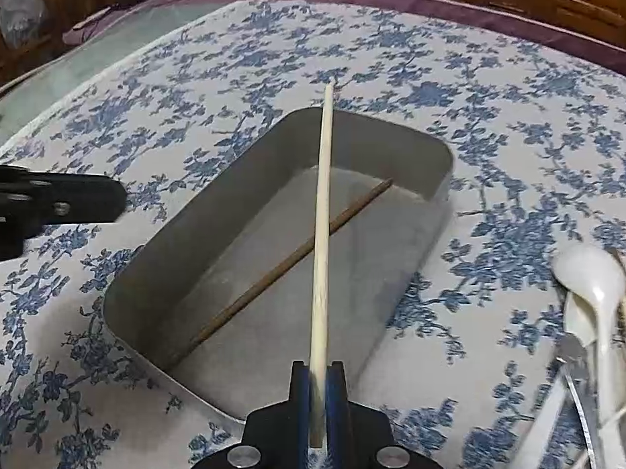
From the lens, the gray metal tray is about 0.292 meters away.
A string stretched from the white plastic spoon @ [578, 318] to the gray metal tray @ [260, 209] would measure 0.226 meters.
